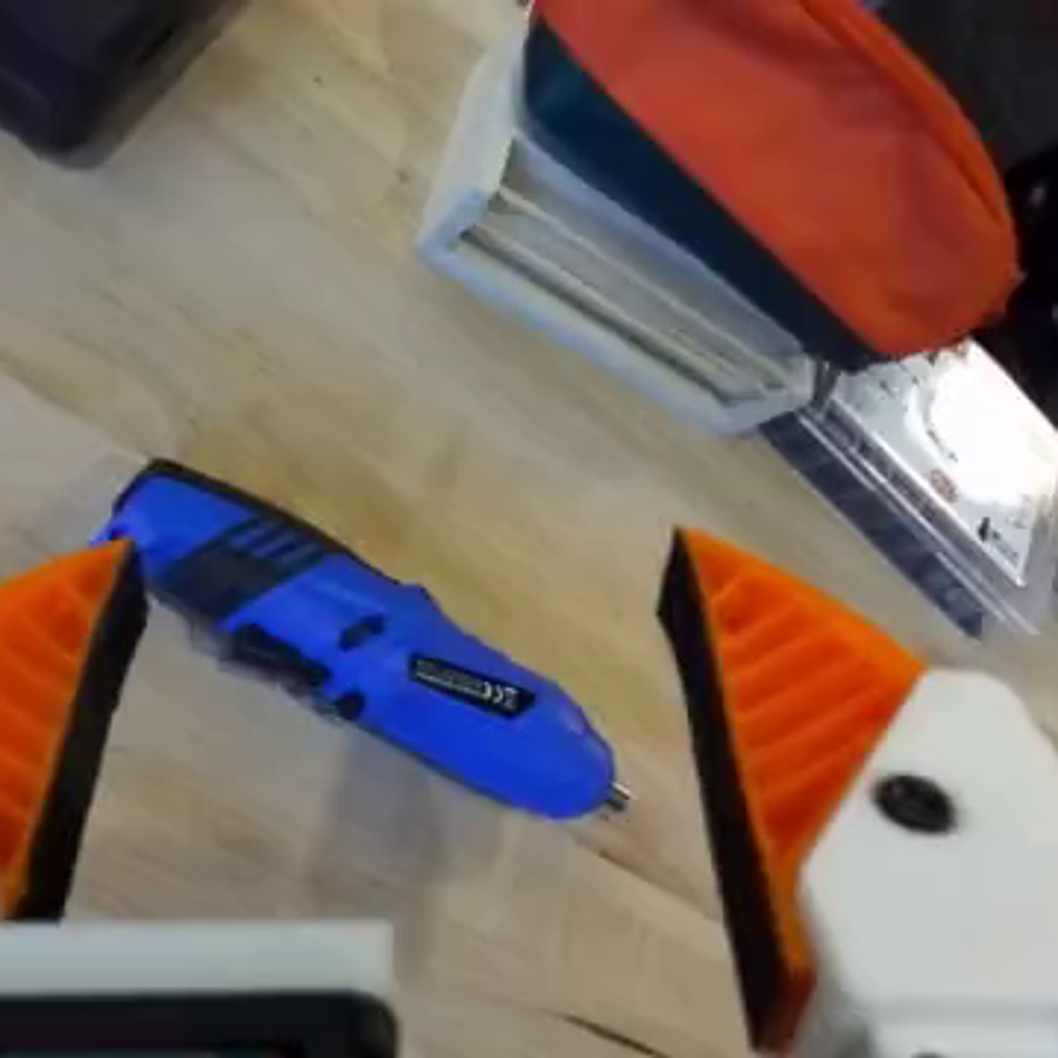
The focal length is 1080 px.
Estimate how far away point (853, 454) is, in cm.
51.3
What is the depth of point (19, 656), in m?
0.147
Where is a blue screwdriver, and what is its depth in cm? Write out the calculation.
Pixel: (371, 653)
Edges: (113, 507), (621, 789)
Apparent size = sqrt((621 - 113)^2 + (789 - 507)^2) = 581 px
Actual size ≈ 20.2 cm
Distance from the camera = focal length * actual size / apparent size = 1080 * 20.2 / 581 = 37.5 cm
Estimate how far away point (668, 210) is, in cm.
44.2
